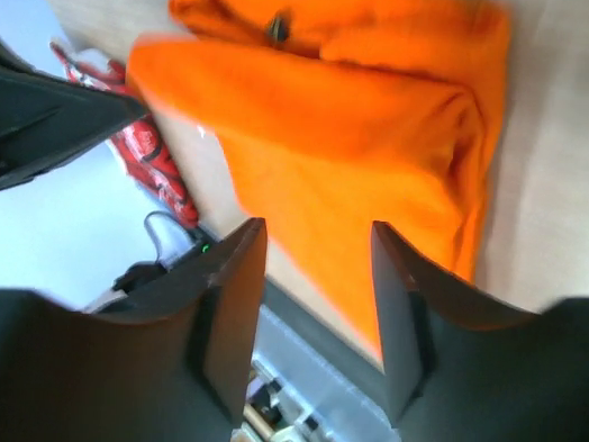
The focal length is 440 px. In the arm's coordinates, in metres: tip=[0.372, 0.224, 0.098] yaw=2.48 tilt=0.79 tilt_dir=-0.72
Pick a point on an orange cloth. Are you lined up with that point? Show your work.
Orange cloth: at (363, 120)
Spot straight below the gripper: (392, 163)
Gap right in the image ~ -0.021 m
Gap up in the image ~ 0.004 m
Image right, in the arm's axes = (cos(yaw), sin(yaw)) = (cos(2.48), sin(2.48)) = (-0.789, 0.614)
Image up, in the arm's axes = (-sin(yaw), cos(yaw)) = (-0.614, -0.789)
Move = gap right * image right + gap up * image up = -0.021 * (-0.789, 0.614) + 0.004 * (-0.614, -0.789) = (0.014, -0.016) m
New position = tip + move = (0.372, 0.224) + (0.014, -0.016) = (0.386, 0.208) m
Distance to move = sqrt(0.014**2 + (-0.016)**2) = 0.021 m
Lined up (within 0.02 m)? 0.021 >= 0.02, so no
